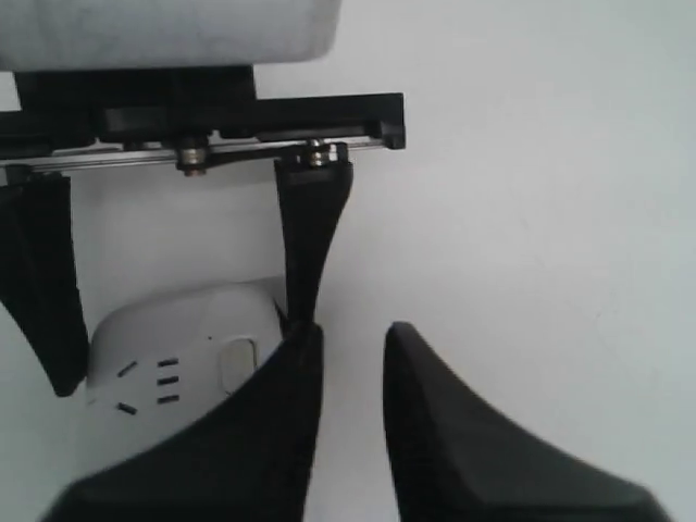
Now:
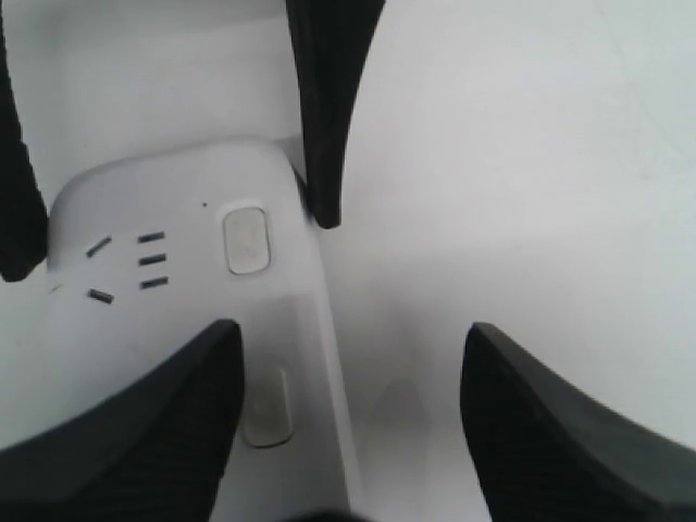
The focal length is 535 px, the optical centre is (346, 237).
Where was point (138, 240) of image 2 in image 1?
[158, 365]
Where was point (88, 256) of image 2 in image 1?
[119, 376]
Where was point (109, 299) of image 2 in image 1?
[133, 411]
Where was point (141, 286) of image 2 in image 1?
[159, 402]
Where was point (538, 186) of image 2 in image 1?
[463, 321]
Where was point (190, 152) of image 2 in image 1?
[200, 296]
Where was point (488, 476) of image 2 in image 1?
on the gripper
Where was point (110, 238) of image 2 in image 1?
[136, 362]
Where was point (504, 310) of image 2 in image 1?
hidden
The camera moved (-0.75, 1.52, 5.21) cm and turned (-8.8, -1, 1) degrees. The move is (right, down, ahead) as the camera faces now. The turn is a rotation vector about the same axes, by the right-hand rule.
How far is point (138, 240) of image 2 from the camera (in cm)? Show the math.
In image 1: (158, 365)
Lens distortion: small
Without the rotation = (158, 365) rotated by (8.8, 1, -1) degrees = (174, 283)
Disparity in y = 283 - 240 = 43 px
Pixels from centre = 283 - 237 = 46 px
Depth = (focal length * move down - pixels from centre * move ahead) / disparity = (535 * 1.52 - 46 * 5.21) / 43 = (813.2 - 239.66) / 43 = 573.54 / 43 = 13.3 cm
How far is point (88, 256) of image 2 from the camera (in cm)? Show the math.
In image 1: (119, 376)
Lens distortion: small
Without the rotation = (119, 376) rotated by (8.8, 1, -1) degrees = (138, 294)
Disparity in x = 138 - 88 = 50 px
Pixels from centre = 138 - 346 = -208 px
Depth = (focal length * move right - pixels from centre * move ahead) / disparity = (535 * (-0.75) - (-208) * 5.21) / 50 = (-401.25 - (-1083.68)) / 50 = 682.43 / 50 = 13.6 cm
